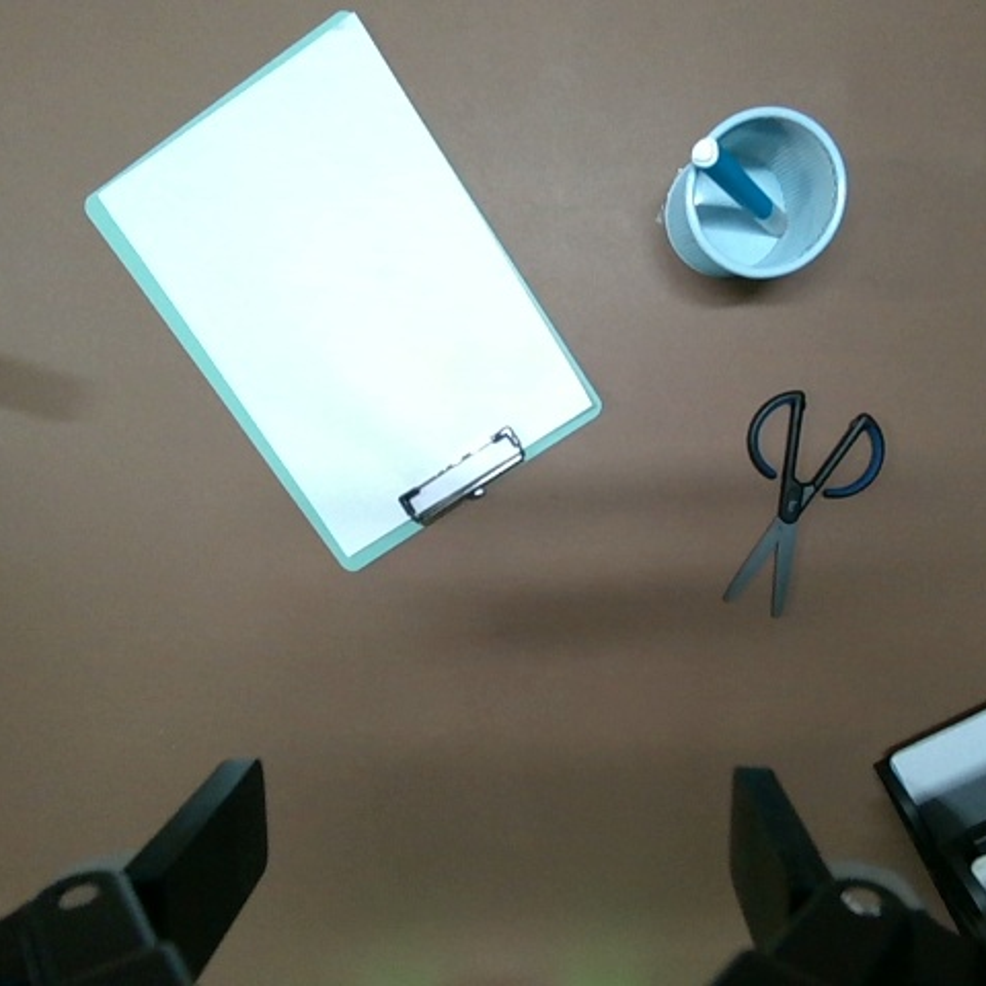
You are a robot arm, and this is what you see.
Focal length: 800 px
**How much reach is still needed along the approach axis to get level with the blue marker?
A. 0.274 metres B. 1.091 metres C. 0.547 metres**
A

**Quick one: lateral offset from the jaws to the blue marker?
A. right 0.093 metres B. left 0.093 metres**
A

